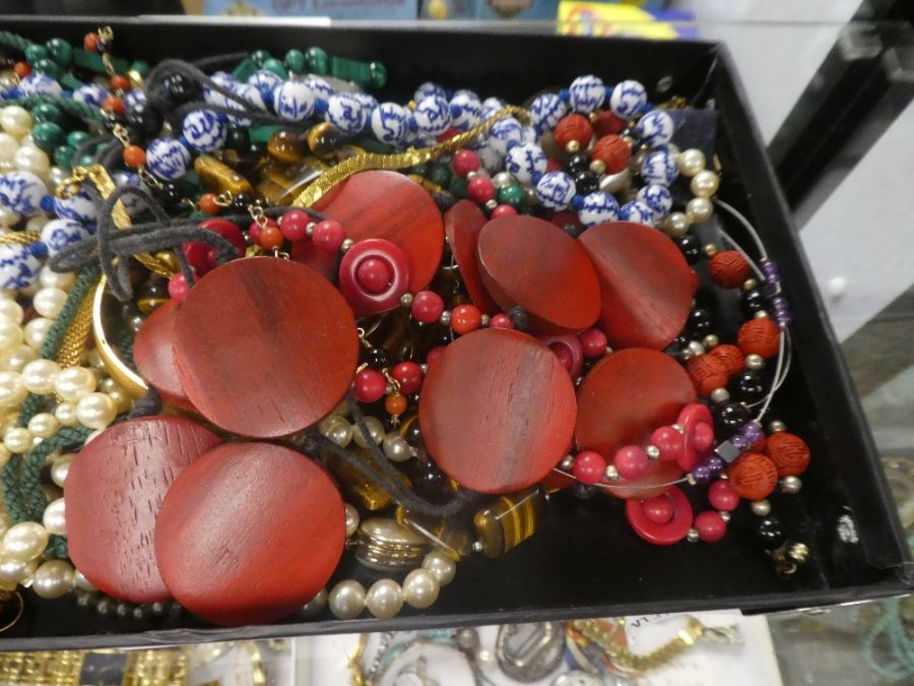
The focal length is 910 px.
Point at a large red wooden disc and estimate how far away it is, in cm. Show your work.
Position in the image: (249, 533)
Edge pixels: (166, 581), (332, 484)
Apparent span = √((332 - 166)² + (581 - 484)²) = 192 px
Real span ≈ 4.7 cm
Depth = focal length · real span / apparent span = 910 · 4.7 / 192 = 22.3 cm
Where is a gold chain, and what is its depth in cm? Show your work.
Position in the image: (400, 158)
Edge pixels: (292, 202), (526, 113)
Apparent span = √((526 - 292)² + (202 - 113)²) = 250 px
Real span ≈ 7.6 cm
Depth = focal length · real span / apparent span = 910 · 7.6 / 250 = 27.7 cm
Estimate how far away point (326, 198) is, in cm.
26.9
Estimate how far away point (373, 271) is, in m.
0.248
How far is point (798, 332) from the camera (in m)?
0.277
